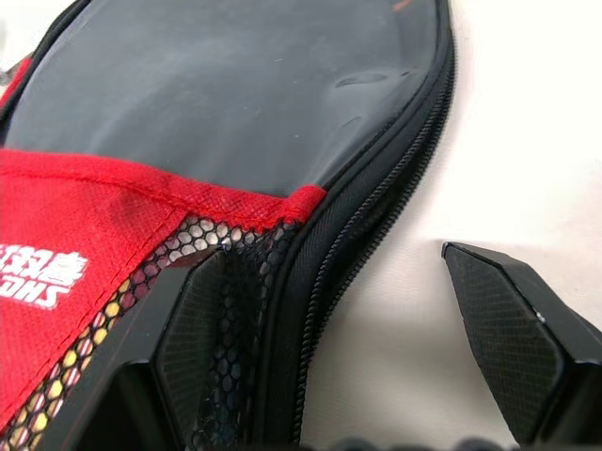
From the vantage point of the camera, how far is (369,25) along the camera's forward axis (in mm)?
132

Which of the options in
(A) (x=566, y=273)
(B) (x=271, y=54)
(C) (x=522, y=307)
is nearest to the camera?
(C) (x=522, y=307)

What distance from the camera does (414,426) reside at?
3.58 inches

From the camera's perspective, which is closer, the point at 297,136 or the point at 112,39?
the point at 297,136

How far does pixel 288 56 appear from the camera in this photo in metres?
0.136

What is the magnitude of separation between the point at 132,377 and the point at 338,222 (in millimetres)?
59

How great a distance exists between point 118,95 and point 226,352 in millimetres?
116

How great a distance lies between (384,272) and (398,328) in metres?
0.016

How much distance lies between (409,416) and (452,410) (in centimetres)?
1.1

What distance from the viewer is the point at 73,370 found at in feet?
0.294

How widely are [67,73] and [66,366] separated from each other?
13.0cm

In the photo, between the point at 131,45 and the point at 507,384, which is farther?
the point at 131,45

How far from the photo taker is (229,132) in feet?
0.407

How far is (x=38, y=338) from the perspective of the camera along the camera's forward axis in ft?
0.314

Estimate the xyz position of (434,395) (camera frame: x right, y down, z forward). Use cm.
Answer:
(3.5, 4.3, 9.4)

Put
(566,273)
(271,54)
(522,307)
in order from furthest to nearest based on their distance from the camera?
(271,54)
(566,273)
(522,307)

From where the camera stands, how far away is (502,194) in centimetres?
11.2

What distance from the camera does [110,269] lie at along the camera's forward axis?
0.103 metres

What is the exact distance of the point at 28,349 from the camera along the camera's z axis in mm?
95

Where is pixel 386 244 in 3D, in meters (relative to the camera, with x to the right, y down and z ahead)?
(0.026, 0.006, 0.106)

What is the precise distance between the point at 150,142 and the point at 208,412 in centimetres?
8.9

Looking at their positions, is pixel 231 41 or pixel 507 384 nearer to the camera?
pixel 507 384

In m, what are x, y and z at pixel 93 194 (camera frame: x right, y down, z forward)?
(-0.063, -0.010, 0.114)
